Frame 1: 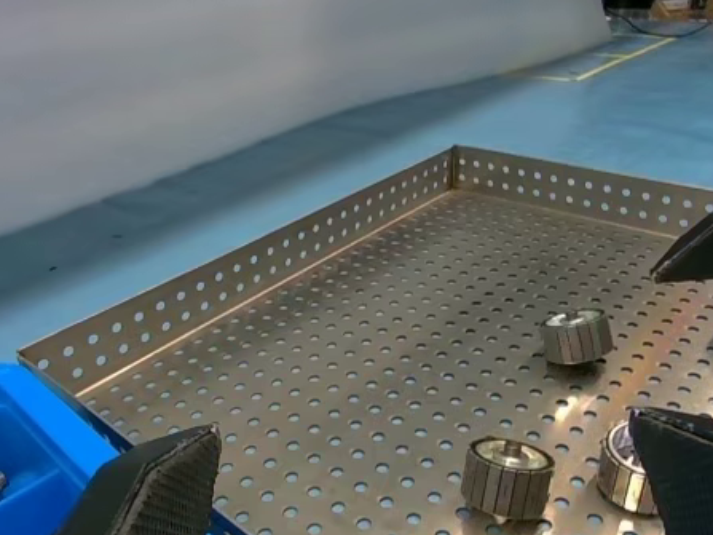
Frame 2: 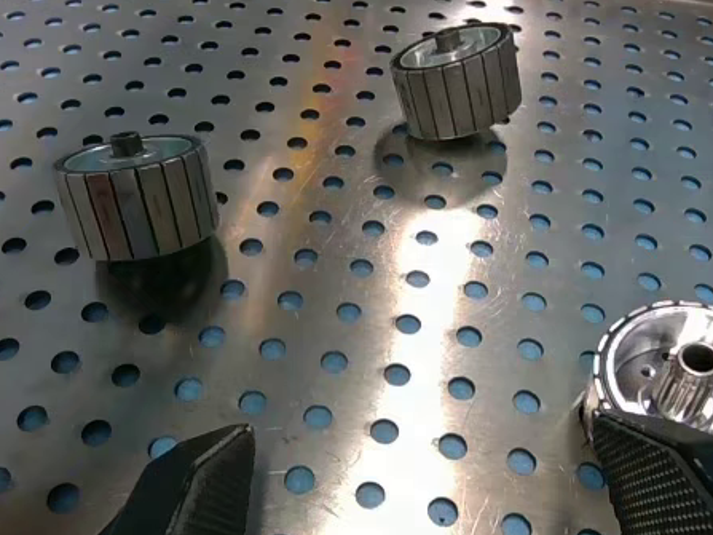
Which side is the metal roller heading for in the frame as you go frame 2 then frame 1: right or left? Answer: Right.
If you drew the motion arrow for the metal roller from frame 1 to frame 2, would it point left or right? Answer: Left.
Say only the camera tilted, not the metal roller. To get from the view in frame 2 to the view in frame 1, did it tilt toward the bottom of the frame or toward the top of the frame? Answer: Toward the top of the frame.
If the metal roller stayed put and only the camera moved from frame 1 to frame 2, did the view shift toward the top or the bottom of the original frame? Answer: The bottom.
